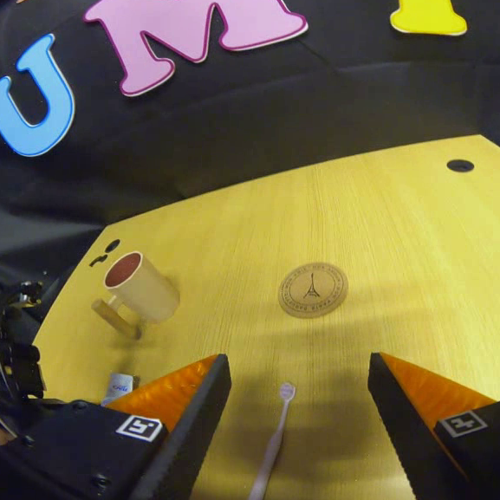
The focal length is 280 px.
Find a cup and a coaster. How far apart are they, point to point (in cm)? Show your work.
Cup: at (136, 284), depth: about 32.9 cm
Coaster: at (314, 286), depth: about 34.1 cm
Gap across the image: about 23.5 cm
Depth gap = 34.1 - 32.9 = 1.2 cm
Distance = sqrt(gap across the image^2 + depth gap^2) = sqrt(23.5^2 + 1.2^2) = 23.5 cm
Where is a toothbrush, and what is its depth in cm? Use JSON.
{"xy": [287, 392], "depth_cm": 23.7}
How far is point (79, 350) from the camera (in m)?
0.362
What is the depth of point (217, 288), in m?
0.394
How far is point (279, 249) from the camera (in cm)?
42.3
